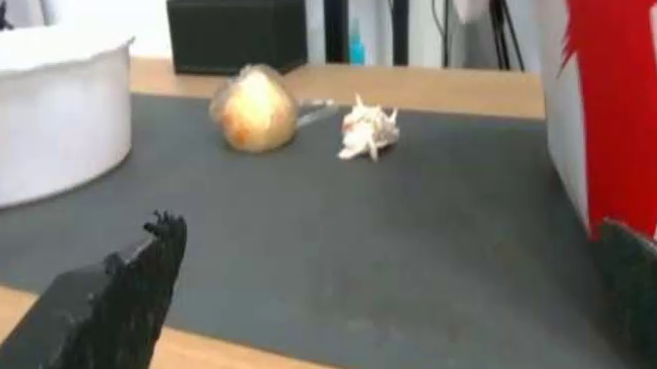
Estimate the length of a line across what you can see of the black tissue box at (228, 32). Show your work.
Real size ≈ 22.8 cm
Edge pixels: (170, 36), (306, 29)
Size in pixels = √((306 − 170)² + (36 − 29)²) = 136 px
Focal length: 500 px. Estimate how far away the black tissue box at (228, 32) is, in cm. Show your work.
Distance = focal length × real size / size in pixels = 500 × 22.8 / 136 = 83.8 cm
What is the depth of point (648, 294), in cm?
10.5
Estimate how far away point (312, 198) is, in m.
0.431
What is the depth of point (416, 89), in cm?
71.1
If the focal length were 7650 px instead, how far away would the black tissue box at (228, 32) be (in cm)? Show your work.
Distance = focal length × real size / size in pixels = 7650 × 22.8 / 136 = 1282.5 cm
